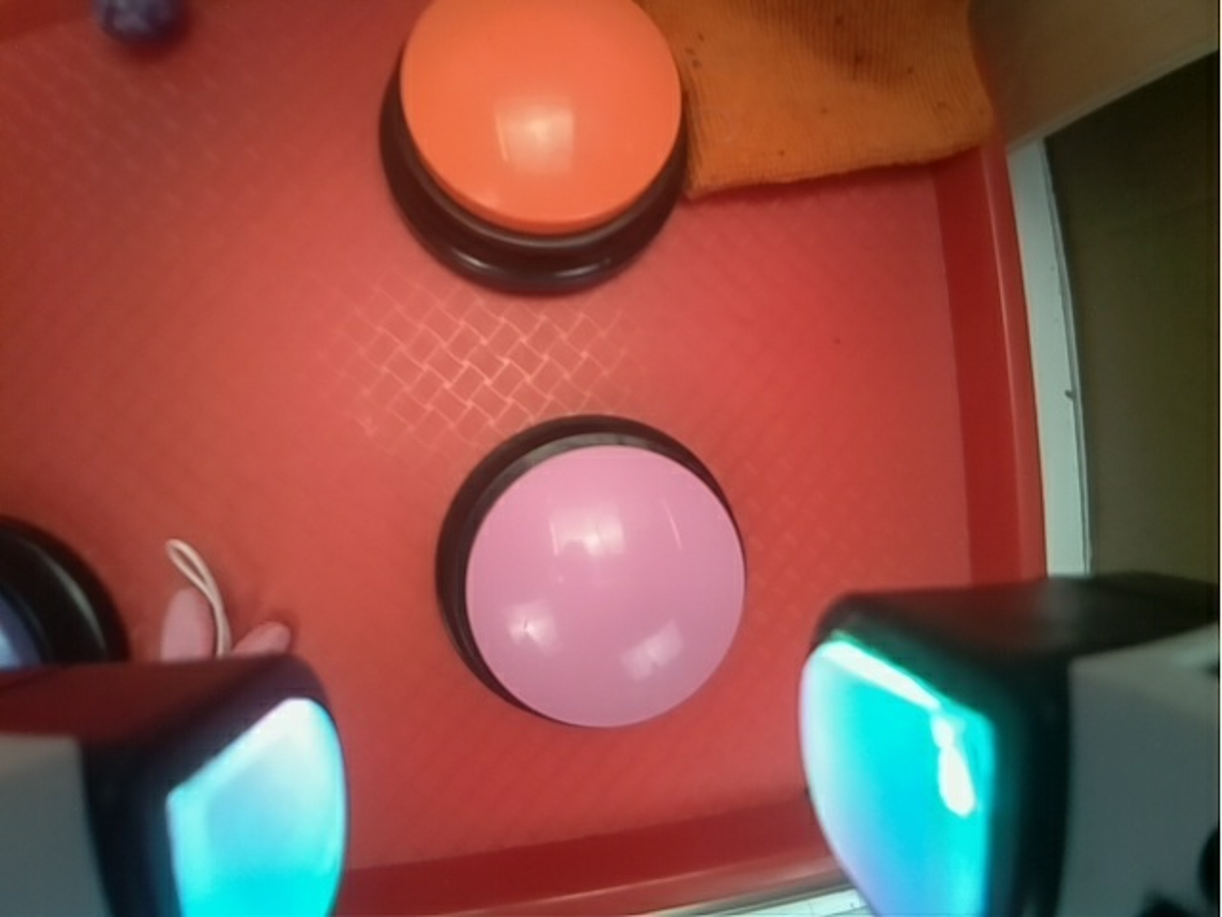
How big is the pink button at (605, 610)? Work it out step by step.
True size: about 6.9 cm
Edge pixels: (605, 446), (605, 725)
Size in pixels = 725 - 446 = 279 px
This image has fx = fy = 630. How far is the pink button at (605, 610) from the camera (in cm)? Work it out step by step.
Depth = focal length * true size / size in pixels = 630 * 6.9 / 279 = 15.6 cm
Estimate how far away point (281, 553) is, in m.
0.17
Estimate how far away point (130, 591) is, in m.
0.17
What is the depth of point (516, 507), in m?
0.15
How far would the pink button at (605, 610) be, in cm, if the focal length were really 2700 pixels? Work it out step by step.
Depth = focal length * true size / size in pixels = 2700 * 6.9 / 279 = 66.8 cm
